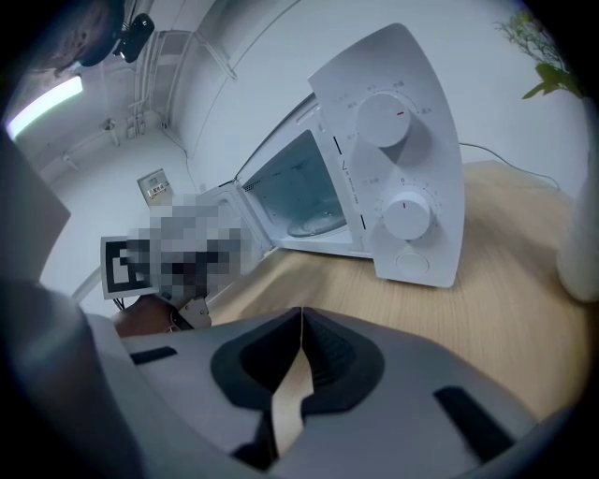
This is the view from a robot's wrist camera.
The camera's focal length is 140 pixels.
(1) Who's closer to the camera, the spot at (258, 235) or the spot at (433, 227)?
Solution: The spot at (433, 227).
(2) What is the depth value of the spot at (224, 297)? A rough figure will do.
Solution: 34 centimeters.
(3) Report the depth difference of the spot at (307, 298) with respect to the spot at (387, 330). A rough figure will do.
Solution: 16 centimeters.
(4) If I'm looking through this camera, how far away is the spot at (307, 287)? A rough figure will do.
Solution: 25 centimeters.
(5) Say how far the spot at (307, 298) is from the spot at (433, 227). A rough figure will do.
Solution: 20 centimeters.
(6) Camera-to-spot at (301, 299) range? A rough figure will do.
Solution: 23 centimeters.
